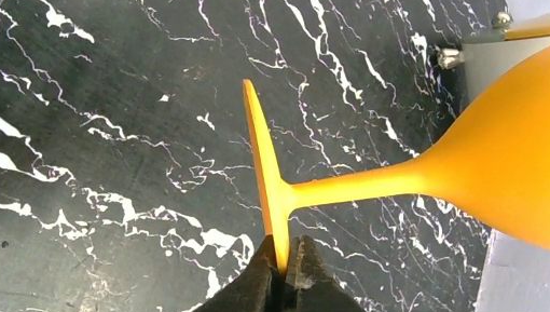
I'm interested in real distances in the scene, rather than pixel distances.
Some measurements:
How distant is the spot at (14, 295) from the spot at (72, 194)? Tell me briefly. About 57 mm apart.
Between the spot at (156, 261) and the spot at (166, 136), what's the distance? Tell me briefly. Around 79 mm, point to point.
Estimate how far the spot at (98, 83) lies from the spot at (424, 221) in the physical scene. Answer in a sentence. It comes to 419 mm.
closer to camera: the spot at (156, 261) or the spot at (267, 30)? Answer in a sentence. It looks like the spot at (156, 261) is nearer.
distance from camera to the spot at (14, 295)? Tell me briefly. About 239 mm from the camera.
